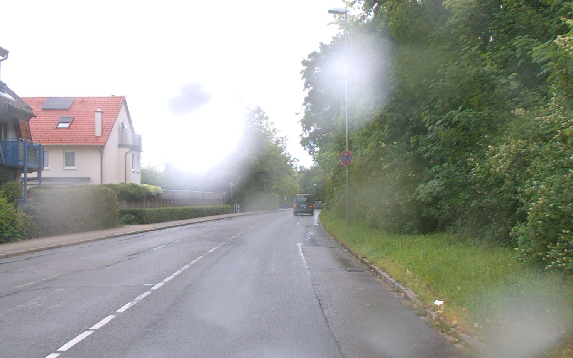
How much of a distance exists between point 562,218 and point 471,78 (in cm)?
551

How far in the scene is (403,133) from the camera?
19081 mm

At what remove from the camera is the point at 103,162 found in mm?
48807

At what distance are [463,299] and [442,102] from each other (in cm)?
895

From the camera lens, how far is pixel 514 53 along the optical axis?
15.7 meters

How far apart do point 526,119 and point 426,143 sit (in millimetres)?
4488

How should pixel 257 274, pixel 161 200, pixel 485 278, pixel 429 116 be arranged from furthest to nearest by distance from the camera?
pixel 161 200
pixel 429 116
pixel 257 274
pixel 485 278

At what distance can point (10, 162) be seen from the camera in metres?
29.1

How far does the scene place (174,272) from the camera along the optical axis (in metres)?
12.4

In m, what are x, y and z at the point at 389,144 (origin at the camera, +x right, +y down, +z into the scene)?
(3.32, -1.05, 20.17)

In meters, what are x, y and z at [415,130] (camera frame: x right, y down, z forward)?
(3.86, -1.37, 18.62)

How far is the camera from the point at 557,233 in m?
9.18

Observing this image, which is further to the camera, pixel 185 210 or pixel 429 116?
pixel 185 210

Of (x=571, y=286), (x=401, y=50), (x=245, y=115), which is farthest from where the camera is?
(x=245, y=115)

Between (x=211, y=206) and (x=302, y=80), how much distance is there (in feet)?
43.5

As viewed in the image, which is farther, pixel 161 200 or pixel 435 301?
pixel 161 200

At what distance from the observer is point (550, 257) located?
9296mm

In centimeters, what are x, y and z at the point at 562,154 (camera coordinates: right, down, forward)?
(385, -32, 866)

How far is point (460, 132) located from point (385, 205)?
3958 mm

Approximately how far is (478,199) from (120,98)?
44204mm

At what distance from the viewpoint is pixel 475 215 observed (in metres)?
14.0

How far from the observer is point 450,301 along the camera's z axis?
27.8 ft
